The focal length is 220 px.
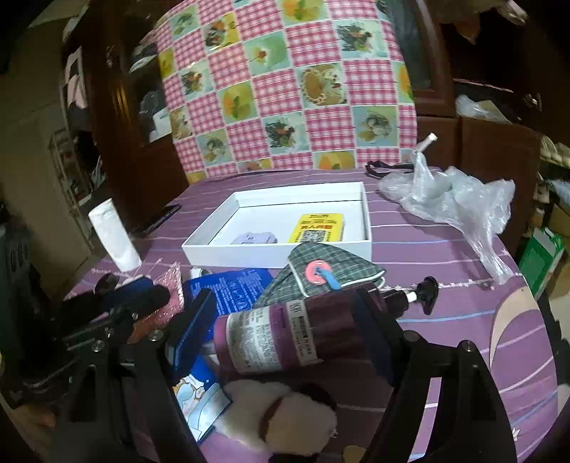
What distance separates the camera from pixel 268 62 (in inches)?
17.51

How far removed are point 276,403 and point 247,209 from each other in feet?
1.276

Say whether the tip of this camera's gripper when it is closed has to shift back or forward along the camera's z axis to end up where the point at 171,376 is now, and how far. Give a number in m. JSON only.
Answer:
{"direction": "back", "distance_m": 0.069}

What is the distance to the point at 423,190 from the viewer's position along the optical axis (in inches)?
11.30

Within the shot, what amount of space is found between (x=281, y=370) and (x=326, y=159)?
0.554m

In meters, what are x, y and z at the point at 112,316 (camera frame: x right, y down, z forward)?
(-0.112, 0.054, 0.105)

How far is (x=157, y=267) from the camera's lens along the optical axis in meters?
0.345

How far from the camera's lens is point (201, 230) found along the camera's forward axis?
351mm

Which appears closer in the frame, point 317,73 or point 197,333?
point 197,333

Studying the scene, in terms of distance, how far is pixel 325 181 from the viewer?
0.515 meters

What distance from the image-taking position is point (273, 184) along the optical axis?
56.2 cm

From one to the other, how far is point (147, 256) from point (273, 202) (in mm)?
285

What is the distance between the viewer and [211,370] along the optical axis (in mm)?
163

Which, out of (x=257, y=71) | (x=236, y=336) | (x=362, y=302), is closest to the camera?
(x=362, y=302)

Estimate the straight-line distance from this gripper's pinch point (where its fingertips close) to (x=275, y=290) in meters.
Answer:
0.075

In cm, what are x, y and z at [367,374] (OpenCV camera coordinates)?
(7.0, 11.4, 14.2)

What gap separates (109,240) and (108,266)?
0.127 meters

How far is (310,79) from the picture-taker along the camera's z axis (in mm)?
447

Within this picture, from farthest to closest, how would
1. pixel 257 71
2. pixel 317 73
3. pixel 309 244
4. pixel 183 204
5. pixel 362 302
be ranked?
pixel 183 204 > pixel 257 71 > pixel 317 73 > pixel 309 244 > pixel 362 302

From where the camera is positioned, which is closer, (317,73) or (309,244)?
(309,244)

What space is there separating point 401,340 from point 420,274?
0.183 m

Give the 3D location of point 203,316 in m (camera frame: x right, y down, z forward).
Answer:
(-0.037, 0.039, 0.095)

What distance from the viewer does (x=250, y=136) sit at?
60.1 centimetres

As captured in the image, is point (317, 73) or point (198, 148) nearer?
point (317, 73)

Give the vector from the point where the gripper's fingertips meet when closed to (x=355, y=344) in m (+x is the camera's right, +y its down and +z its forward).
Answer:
(0.052, 0.044, 0.010)

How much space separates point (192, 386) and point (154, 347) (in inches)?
5.11

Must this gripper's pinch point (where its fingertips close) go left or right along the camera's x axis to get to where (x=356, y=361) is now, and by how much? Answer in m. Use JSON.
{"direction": "right", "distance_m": 0.061}
